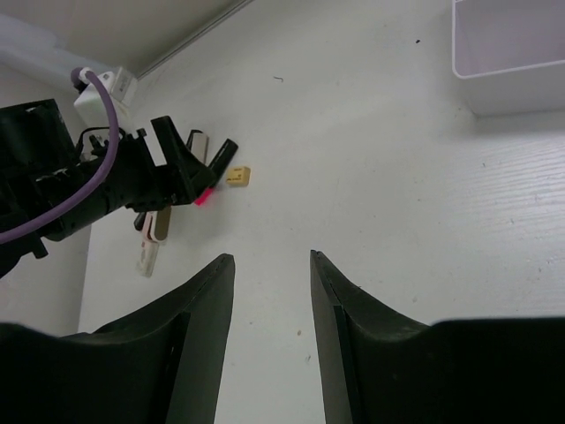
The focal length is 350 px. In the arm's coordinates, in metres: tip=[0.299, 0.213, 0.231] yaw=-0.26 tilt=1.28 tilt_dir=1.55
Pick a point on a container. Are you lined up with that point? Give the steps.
Container: pixel (508, 41)
Spot straight below the gripper: (427, 294)
Error right in the image ≈ 0.102 m
Error up in the image ≈ 0.179 m
Image right, in the arm's axes = (cos(yaw), sin(yaw)) = (cos(-0.26), sin(-0.26)) = (0.966, -0.257)
Image up, in the arm's axes = (-sin(yaw), cos(yaw)) = (0.257, 0.966)
Move = error right × image right + error up × image up = 0.102 × (0.966, -0.257) + 0.179 × (0.257, 0.966) = (0.145, 0.147) m
Target = tip + move = (0.299, 0.213) + (0.145, 0.147) = (0.444, 0.360) m
Distance to move = √(0.145² + 0.147²) = 0.206 m
Lined up (within 0.02 m)? 0.206 ≥ 0.02, so no
